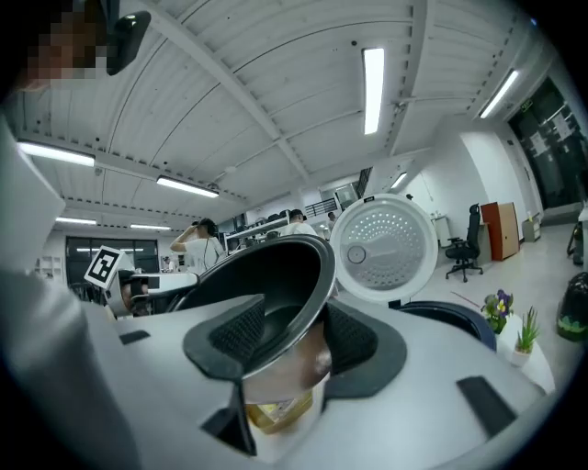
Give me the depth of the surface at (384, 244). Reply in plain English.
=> From the viewpoint of this photo, the surface at (384, 244) is 0.30 m away.
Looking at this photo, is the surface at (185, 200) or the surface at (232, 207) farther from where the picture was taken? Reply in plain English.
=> For the surface at (185, 200) versus the surface at (232, 207), the deeper object is the surface at (232, 207).
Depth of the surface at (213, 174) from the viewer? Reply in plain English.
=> The depth of the surface at (213, 174) is 2.39 m.
